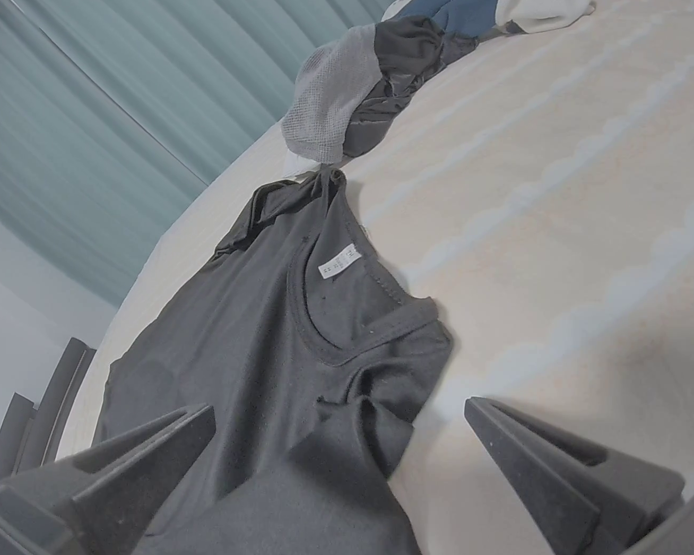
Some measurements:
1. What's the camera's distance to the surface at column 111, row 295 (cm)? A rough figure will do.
roughly 203 centimetres
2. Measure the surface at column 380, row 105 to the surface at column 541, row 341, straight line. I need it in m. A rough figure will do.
roughly 0.31 metres
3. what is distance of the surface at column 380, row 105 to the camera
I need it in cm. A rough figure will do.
roughly 30 centimetres
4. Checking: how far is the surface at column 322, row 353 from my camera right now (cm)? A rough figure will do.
roughly 16 centimetres
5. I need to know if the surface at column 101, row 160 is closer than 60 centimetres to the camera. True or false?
false
